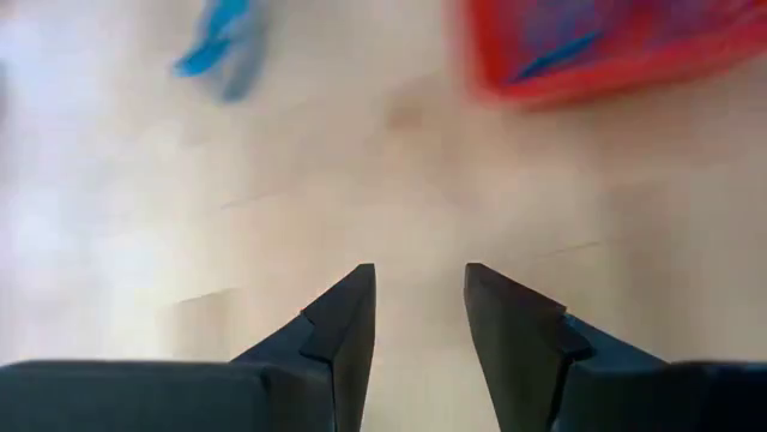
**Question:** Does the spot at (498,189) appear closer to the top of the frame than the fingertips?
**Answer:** yes

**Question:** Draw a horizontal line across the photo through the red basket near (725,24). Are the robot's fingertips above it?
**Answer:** no

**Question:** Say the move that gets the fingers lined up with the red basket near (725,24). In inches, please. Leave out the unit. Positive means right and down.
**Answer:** +4.9, -3.0

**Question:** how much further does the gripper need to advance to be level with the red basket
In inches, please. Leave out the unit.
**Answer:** 2.9

